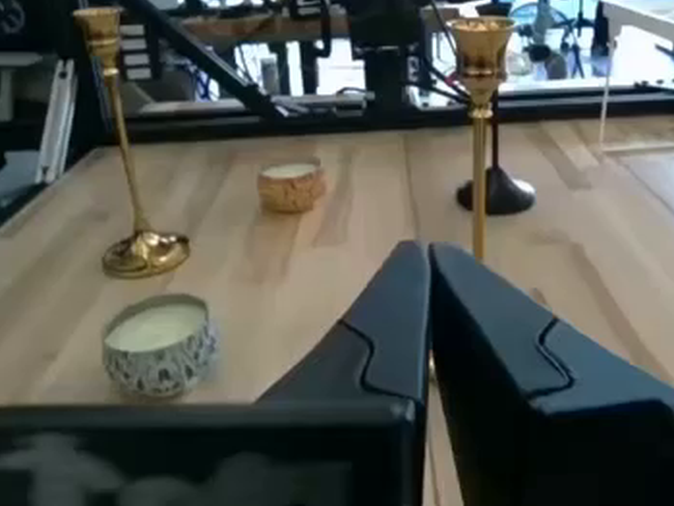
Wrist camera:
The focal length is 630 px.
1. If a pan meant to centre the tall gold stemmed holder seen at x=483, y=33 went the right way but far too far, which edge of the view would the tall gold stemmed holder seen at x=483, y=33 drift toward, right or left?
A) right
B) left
B) left
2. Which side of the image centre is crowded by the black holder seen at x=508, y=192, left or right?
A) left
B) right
B) right
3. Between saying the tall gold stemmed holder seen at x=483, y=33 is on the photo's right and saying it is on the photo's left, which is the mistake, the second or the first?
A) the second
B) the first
A) the second
